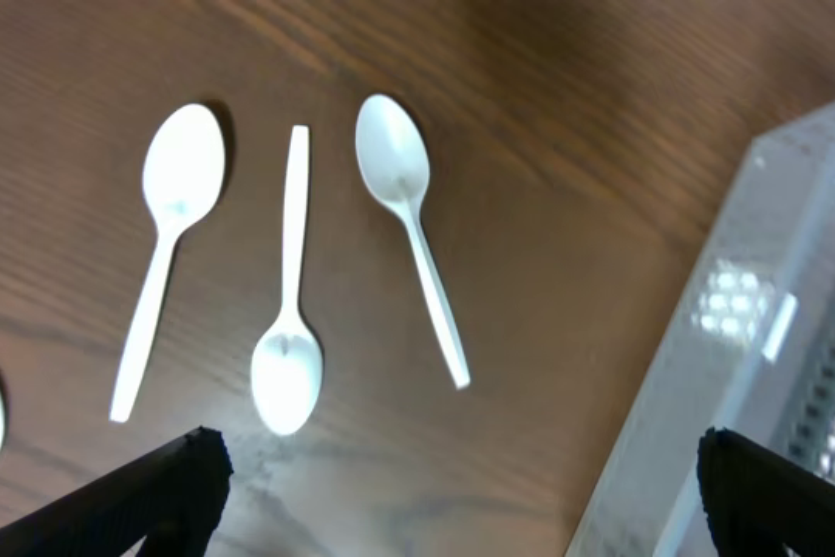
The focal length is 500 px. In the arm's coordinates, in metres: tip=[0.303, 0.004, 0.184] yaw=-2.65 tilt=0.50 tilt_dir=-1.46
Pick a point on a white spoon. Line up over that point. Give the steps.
White spoon: at (390, 149)
Spot straight below the gripper: (387, 339)
Offset right in the picture: about 0.000 m
Offset up in the picture: about 0.106 m
Picture right, in the arm's axes = (cos(yaw), sin(yaw)) = (cos(-2.65), sin(-2.65)) = (-0.882, -0.472)
Picture up, in the arm's axes = (-sin(yaw), cos(yaw)) = (0.472, -0.882)
Move = offset right * picture right + offset up * picture up = 0.000 * (-0.882, -0.472) + 0.106 * (0.472, -0.882) = (0.050, -0.093) m
Goal = tip + move = (0.303, 0.004) + (0.050, -0.093) = (0.353, -0.089) m
Distance to move = sqrt(0.050^2 + (-0.093)^2) = 0.106 m
Lined up already (within 0.02 m)? 0.106 >= 0.02, so no
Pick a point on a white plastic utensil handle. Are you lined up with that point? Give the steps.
White plastic utensil handle: at (139, 338)
Spot straight below the gripper: (387, 339)
Offset right in the picture: about -0.129 m
Offset up in the picture: about 0.001 m
Picture right, in the arm's axes = (cos(yaw), sin(yaw)) = (cos(-2.65), sin(-2.65)) = (-0.882, -0.472)
Picture up, in the arm's axes = (-sin(yaw), cos(yaw)) = (0.472, -0.882)
Move = offset right * picture right + offset up * picture up = -0.129 * (-0.882, -0.472) + 0.001 * (0.472, -0.882) = (0.114, 0.060) m
Goal = tip + move = (0.303, 0.004) + (0.114, 0.060) = (0.417, 0.064) m
Distance to move = sqrt(0.114^2 + 0.060^2) = 0.129 m
Lined up (within 0.02 m)? 0.129 >= 0.02, so no
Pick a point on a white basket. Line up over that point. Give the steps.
White basket: at (786, 271)
Spot straight below the gripper: (387, 339)
Offset right in the picture: about 0.184 m
Offset up in the picture: about 0.040 m
Picture right, in the arm's axes = (cos(yaw), sin(yaw)) = (cos(-2.65), sin(-2.65)) = (-0.882, -0.472)
Picture up, in the arm's axes = (-sin(yaw), cos(yaw)) = (0.472, -0.882)
Move = offset right * picture right + offset up * picture up = 0.184 * (-0.882, -0.472) + 0.040 * (0.472, -0.882) = (-0.143, -0.122) m
Goal = tip + move = (0.303, 0.004) + (-0.143, -0.122) = (0.160, -0.118) m
Distance to move = sqrt((-0.143)^2 + (-0.122)^2) = 0.188 m
Lined up already (within 0.02 m)? 0.188 >= 0.02, so no
